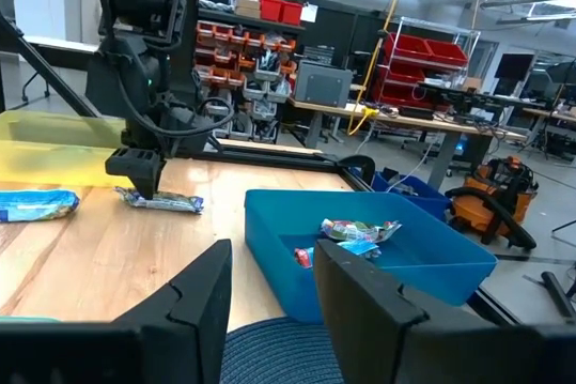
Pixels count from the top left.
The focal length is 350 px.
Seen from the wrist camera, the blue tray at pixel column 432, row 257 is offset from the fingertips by 246 millimetres right.
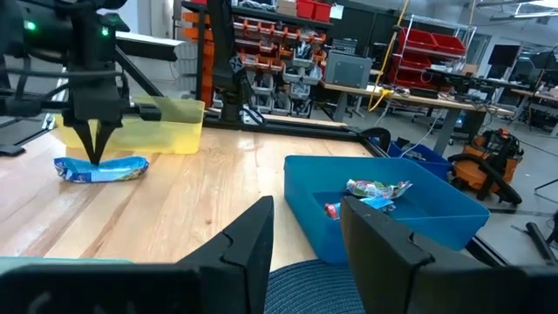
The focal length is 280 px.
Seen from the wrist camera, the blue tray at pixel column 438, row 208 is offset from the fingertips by 247 millimetres right.
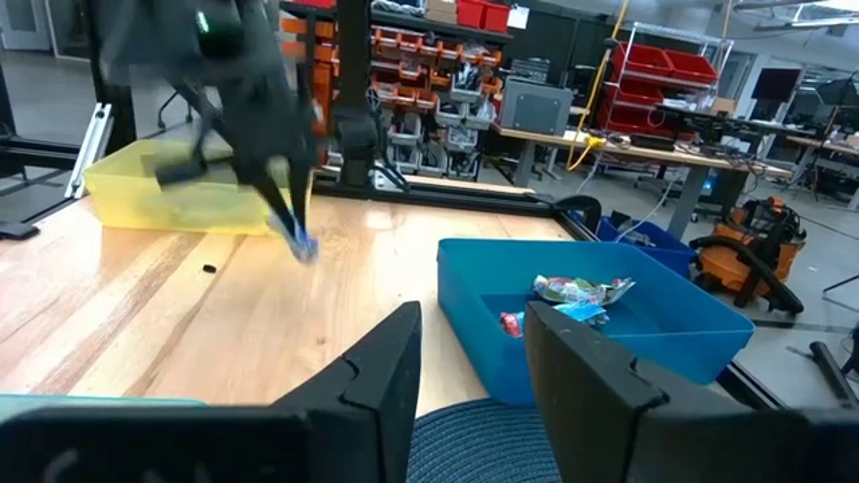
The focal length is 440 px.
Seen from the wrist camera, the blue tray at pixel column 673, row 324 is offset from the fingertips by 246 millimetres right.
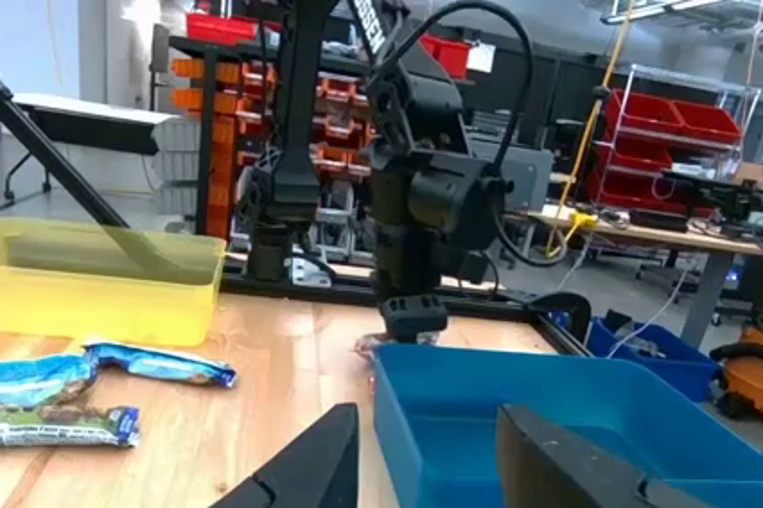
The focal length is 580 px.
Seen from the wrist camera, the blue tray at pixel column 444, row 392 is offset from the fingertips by 50 millimetres right.
